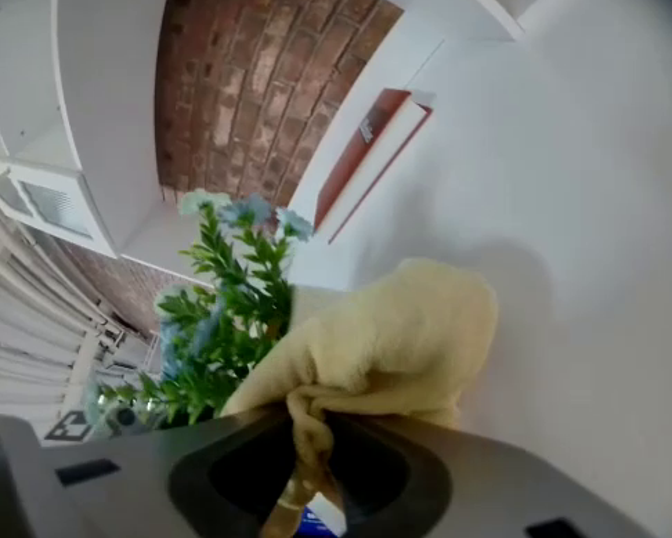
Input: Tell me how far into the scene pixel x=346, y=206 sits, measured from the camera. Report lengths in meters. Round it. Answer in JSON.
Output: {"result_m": 0.33}
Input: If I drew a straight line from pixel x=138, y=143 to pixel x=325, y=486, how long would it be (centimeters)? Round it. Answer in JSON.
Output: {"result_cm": 71}
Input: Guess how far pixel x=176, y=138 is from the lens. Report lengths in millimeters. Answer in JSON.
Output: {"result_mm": 484}
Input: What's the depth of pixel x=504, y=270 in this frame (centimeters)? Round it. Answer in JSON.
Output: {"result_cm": 10}
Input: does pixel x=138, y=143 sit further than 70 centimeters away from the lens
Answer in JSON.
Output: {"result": false}
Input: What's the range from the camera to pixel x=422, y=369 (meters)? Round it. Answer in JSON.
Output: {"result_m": 0.09}
